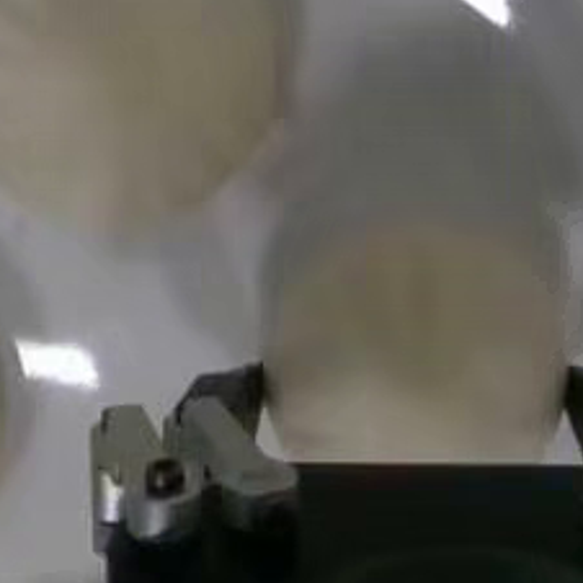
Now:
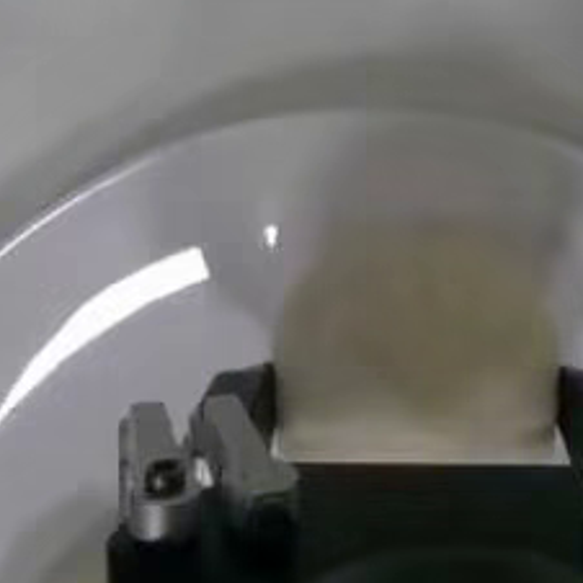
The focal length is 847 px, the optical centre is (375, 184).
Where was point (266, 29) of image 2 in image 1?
out of view
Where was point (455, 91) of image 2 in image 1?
out of view
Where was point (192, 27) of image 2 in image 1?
out of view
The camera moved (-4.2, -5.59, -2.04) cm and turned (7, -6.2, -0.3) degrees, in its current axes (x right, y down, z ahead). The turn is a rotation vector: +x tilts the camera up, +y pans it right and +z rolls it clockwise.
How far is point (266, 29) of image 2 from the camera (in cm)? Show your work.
Same point in image 1: out of view, so can't triangulate
Depth by eye ≈ 27.2 cm
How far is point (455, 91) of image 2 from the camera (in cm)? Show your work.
Same point in image 1: out of view, so can't triangulate
Depth by eye ≈ 27.2 cm
